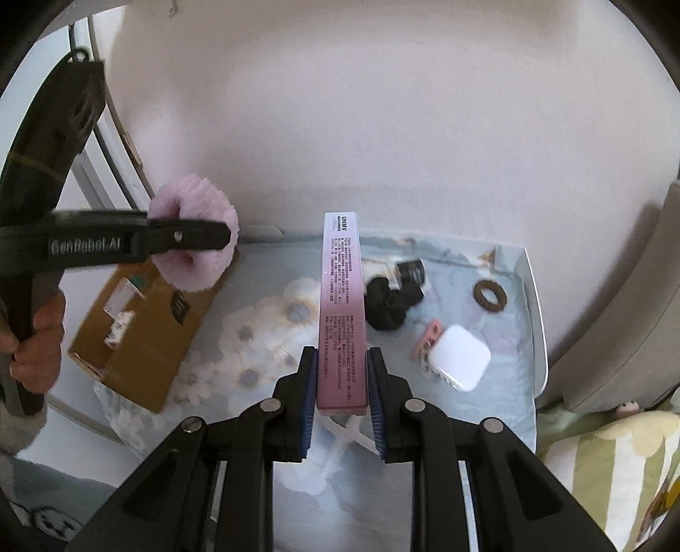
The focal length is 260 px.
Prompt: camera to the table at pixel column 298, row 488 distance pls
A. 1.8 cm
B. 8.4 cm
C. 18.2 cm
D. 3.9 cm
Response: C. 18.2 cm

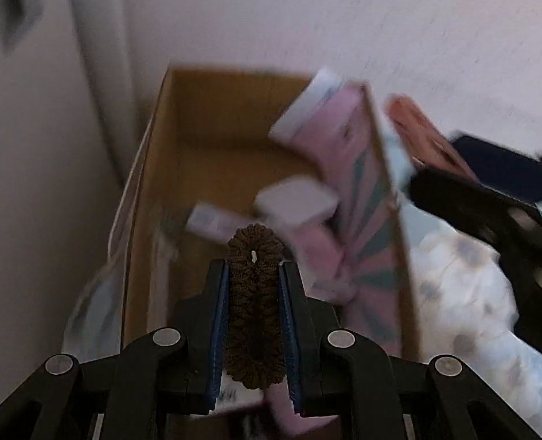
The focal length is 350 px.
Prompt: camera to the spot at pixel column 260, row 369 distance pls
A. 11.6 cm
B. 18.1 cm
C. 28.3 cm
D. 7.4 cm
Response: A. 11.6 cm

